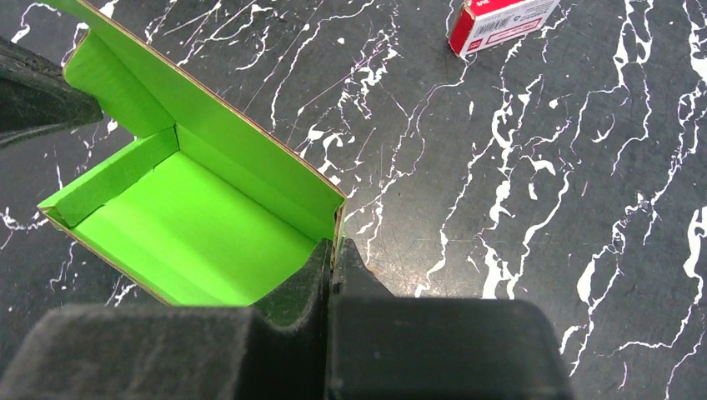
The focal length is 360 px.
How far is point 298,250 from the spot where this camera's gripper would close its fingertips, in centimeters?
7.3

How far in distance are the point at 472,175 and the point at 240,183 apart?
0.479ft

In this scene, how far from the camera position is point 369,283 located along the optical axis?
0.305 ft

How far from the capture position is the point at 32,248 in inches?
8.34

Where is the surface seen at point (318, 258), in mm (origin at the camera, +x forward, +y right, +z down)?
(115, -11, 17)

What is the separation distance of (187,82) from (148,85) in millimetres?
43

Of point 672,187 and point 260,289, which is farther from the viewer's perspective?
point 672,187

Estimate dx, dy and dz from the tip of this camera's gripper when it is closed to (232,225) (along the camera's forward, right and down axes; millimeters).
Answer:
(64, -64, -5)

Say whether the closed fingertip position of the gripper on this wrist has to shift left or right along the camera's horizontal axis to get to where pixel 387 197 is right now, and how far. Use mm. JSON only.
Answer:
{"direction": "right", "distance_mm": 29}

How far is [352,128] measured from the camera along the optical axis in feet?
0.785

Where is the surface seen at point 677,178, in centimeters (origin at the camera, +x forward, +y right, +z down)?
(24.2, 21.9, -1.7)

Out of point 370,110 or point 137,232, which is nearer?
point 137,232

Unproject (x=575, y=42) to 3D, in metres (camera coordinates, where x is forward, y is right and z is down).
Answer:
(0.264, 0.163, -0.119)

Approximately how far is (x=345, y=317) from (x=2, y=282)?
0.884 ft

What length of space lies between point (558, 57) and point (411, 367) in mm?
297

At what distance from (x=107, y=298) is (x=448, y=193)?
8.43 inches

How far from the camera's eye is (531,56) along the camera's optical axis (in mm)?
259

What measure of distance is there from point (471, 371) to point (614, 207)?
262mm

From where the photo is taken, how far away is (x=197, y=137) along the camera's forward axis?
0.642 feet

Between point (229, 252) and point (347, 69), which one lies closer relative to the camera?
point (229, 252)

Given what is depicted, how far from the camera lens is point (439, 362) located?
0.098 feet

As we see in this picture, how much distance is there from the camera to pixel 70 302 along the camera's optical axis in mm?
206

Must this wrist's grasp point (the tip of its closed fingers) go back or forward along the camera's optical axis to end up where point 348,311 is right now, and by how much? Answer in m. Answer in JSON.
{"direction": "back", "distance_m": 0.116}

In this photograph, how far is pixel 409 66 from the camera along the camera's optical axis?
25.2 centimetres

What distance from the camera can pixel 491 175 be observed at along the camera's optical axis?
23.6 centimetres
